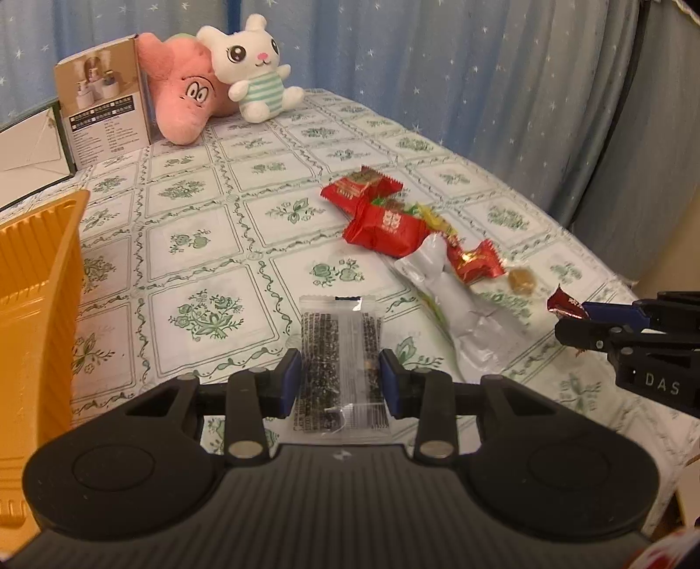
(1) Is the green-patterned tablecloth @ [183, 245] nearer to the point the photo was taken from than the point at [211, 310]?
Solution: No
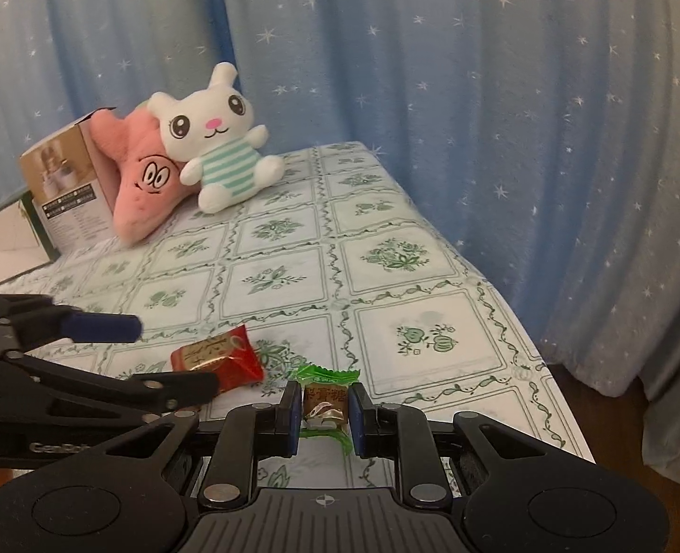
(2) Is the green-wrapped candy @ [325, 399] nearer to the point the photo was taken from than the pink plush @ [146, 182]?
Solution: Yes
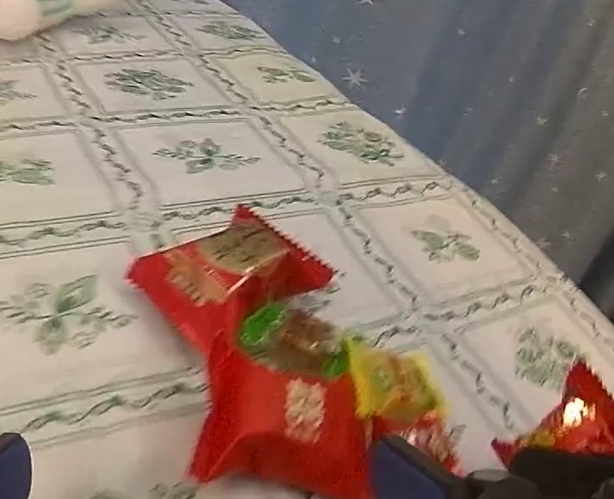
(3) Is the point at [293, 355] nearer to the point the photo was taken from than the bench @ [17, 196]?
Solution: Yes
